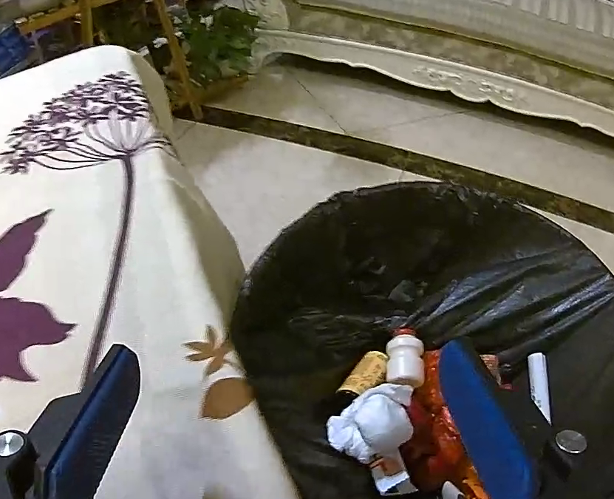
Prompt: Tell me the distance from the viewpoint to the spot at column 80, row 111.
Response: 27.4 centimetres

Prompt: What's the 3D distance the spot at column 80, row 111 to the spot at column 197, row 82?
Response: 118.1 centimetres

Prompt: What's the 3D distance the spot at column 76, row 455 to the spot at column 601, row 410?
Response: 29.6 centimetres

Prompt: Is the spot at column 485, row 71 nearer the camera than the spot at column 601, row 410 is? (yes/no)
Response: no

